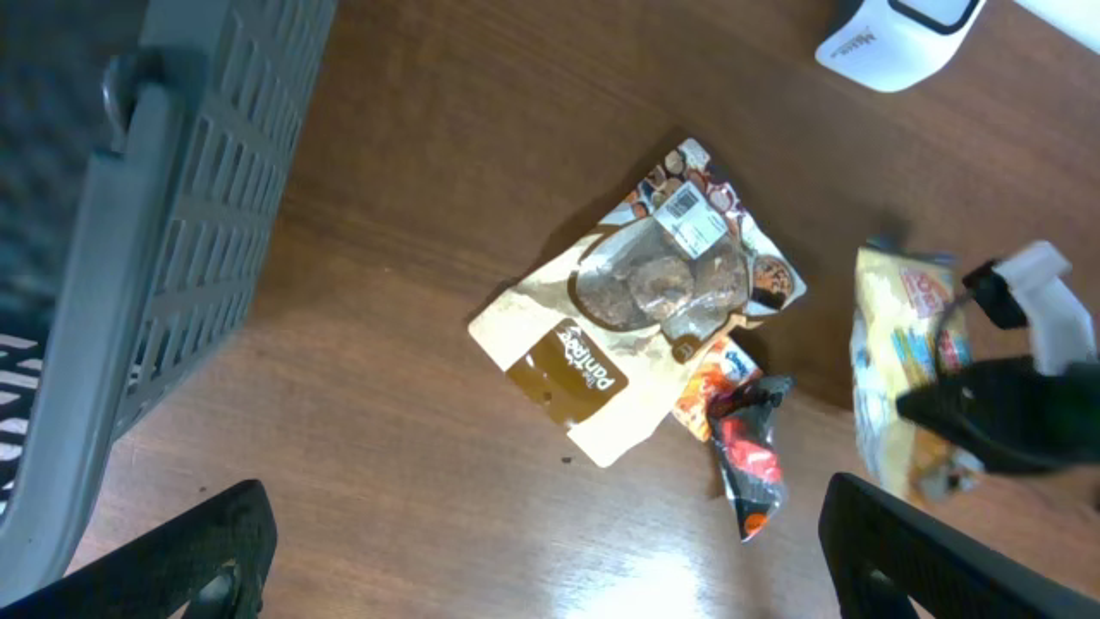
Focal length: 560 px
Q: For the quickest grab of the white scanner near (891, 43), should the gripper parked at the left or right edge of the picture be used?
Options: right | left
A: right
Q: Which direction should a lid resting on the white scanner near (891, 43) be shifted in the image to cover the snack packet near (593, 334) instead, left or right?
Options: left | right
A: left
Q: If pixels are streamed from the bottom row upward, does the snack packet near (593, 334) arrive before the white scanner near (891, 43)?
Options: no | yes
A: yes
